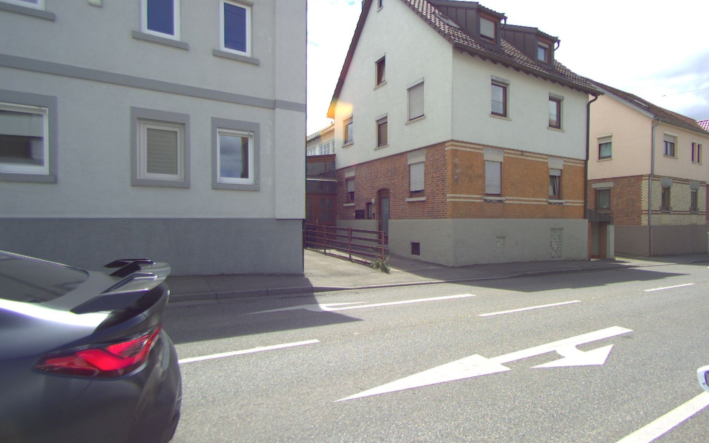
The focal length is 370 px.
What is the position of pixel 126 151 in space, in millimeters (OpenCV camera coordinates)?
(-4946, -1449, 8039)

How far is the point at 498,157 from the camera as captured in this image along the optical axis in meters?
14.3

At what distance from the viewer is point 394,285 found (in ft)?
29.7

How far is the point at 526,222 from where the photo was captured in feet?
49.3

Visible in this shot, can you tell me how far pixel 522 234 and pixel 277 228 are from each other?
1037cm

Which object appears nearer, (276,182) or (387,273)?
(276,182)

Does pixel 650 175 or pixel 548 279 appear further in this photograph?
pixel 650 175

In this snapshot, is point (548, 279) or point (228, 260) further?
point (548, 279)

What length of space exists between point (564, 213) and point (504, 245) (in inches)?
175

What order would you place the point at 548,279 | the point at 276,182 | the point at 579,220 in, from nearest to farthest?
the point at 276,182 → the point at 548,279 → the point at 579,220

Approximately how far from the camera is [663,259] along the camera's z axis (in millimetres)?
18010

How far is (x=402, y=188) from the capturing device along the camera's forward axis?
1529 cm

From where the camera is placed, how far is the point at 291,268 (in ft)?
32.5

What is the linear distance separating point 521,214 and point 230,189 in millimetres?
11542

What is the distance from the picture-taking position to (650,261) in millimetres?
16609

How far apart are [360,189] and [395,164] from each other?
2.97 meters

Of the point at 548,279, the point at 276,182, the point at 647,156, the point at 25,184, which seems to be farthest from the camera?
the point at 647,156

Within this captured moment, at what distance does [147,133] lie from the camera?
472 inches

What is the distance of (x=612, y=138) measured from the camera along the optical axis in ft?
72.1

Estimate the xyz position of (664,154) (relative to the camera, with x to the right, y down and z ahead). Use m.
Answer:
(18.39, -3.82, 21.63)

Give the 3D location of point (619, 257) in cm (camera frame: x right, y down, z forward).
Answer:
(1315, 174, 1810)

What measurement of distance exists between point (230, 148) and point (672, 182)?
25.7m

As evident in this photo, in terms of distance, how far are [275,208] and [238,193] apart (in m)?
0.99
